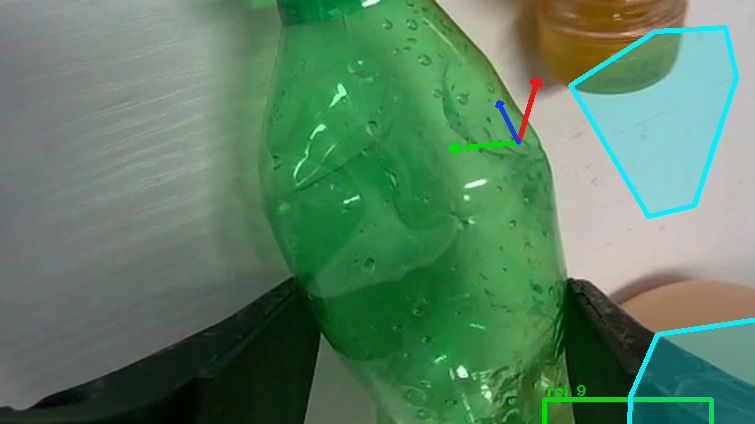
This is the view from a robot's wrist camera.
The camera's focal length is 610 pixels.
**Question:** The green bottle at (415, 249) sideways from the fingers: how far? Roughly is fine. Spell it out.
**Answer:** left three millimetres

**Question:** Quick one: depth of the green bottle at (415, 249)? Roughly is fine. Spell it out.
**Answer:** one hundred seven millimetres

